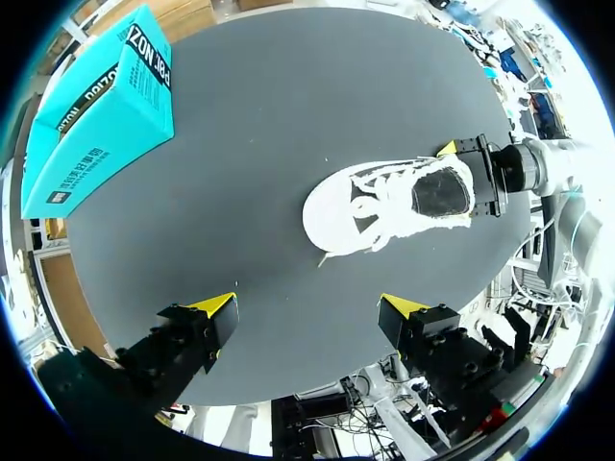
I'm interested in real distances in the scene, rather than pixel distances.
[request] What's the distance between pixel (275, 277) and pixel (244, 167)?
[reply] roughly 14.3 cm
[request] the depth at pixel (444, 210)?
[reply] roughly 17.5 cm
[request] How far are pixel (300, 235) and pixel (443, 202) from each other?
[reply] roughly 17.1 cm
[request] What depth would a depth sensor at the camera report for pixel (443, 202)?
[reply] roughly 17.5 cm
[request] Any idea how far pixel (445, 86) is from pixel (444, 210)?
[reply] roughly 32.8 cm
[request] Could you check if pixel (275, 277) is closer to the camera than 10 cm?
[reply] no
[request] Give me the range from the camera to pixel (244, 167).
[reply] roughly 23.8 cm
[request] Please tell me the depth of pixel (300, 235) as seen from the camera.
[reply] roughly 25.1 cm
